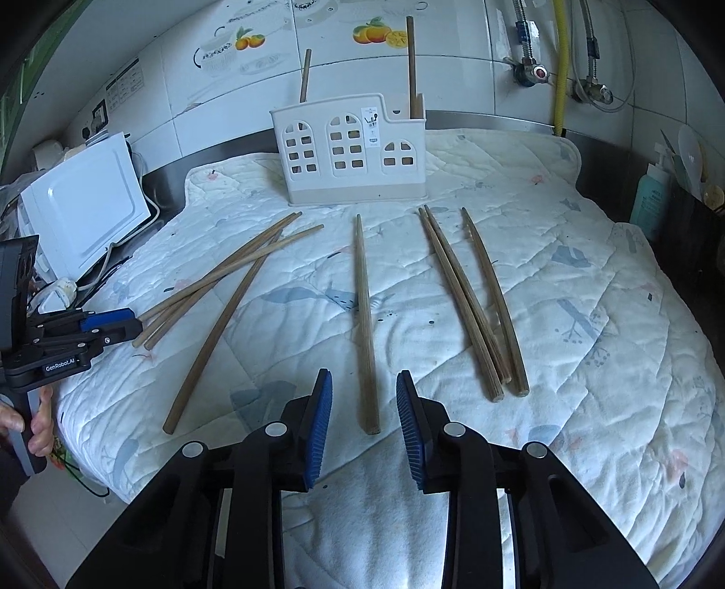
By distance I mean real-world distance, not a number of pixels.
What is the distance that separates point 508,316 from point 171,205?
75.3 cm

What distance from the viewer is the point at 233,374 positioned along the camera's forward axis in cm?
15.8

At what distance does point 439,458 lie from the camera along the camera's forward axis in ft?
0.228

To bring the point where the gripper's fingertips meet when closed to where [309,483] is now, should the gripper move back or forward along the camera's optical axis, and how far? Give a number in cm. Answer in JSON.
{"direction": "back", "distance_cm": 6.4}

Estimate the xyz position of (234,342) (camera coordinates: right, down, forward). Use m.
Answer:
(-0.088, 0.024, 0.179)

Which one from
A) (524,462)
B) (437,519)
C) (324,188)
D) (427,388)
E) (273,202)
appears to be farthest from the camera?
(273,202)

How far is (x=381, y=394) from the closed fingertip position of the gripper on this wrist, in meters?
0.016

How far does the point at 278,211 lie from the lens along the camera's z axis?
14.17 inches

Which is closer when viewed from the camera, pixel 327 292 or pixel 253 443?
pixel 253 443

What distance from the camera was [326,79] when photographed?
36.2 cm

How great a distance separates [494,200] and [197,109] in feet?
1.969

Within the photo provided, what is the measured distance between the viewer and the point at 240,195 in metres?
0.463

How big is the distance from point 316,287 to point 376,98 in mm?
232

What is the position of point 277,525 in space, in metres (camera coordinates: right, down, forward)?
(-0.019, 0.049, 0.046)

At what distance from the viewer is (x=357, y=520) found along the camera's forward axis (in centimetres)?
9.1

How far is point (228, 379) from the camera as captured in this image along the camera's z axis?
156mm

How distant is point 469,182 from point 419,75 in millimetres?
211

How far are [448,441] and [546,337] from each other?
122 millimetres

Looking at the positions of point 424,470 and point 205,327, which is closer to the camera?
point 424,470

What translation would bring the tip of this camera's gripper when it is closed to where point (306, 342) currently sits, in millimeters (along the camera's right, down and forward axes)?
(-36, -15, 44)

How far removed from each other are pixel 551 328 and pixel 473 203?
0.219 metres

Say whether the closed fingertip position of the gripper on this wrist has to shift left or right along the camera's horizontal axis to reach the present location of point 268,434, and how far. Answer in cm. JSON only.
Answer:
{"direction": "left", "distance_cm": 2.9}

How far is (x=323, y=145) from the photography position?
302 mm

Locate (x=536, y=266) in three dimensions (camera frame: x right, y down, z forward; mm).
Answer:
(150, -36, 205)

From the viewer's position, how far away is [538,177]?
376 mm

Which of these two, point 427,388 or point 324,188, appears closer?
point 427,388

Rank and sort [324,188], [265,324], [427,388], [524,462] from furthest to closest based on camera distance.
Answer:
[324,188] > [265,324] > [427,388] > [524,462]
